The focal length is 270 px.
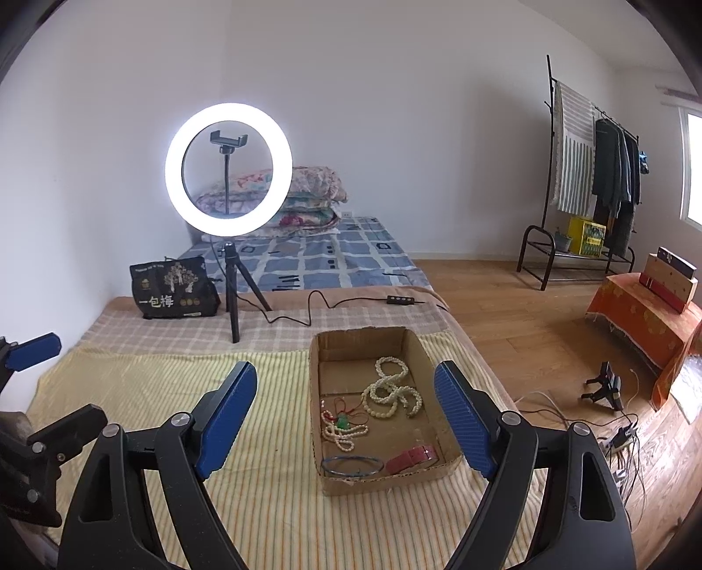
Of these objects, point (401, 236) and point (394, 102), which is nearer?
point (394, 102)

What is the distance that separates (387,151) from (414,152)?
0.181 meters

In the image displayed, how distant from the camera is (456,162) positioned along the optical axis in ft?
5.162

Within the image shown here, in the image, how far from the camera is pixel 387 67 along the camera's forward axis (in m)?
1.258

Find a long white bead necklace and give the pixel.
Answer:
(391, 393)

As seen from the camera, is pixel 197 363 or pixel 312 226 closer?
pixel 197 363

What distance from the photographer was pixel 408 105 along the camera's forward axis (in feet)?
4.571

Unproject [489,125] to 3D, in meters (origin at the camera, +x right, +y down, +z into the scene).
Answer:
(1.009, -1.165, 1.435)

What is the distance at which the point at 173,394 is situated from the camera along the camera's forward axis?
37.3 cm

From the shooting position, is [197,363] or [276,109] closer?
[197,363]

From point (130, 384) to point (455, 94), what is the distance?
83.27 inches

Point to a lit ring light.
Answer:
(228, 171)

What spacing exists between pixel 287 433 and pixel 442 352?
12.35 inches

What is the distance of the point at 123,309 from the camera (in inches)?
23.44

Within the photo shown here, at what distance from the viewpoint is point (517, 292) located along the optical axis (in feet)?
4.657

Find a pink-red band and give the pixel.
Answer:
[413,458]

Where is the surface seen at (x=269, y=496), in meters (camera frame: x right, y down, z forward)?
(-0.091, 0.245, 0.245)

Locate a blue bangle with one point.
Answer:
(351, 466)

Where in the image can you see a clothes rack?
[584,176]

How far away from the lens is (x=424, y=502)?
0.236 m

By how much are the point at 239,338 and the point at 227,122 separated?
1.414 feet

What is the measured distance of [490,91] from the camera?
1.305m

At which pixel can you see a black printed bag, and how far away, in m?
[173,290], 0.566 m
